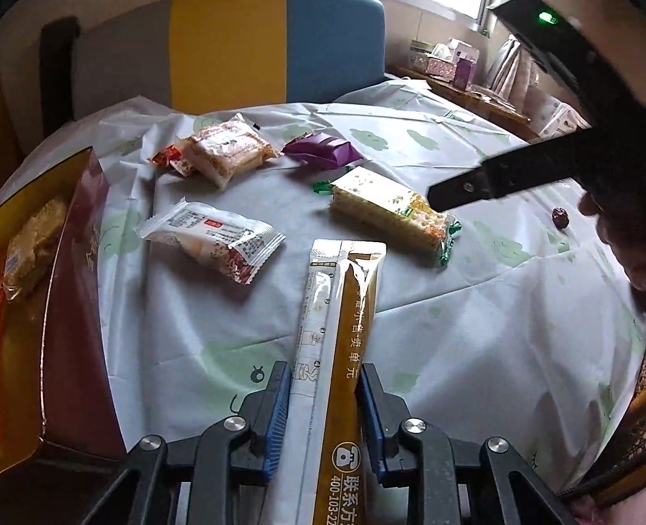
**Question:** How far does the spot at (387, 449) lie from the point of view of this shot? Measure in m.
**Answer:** 0.065

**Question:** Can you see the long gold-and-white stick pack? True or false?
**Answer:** true

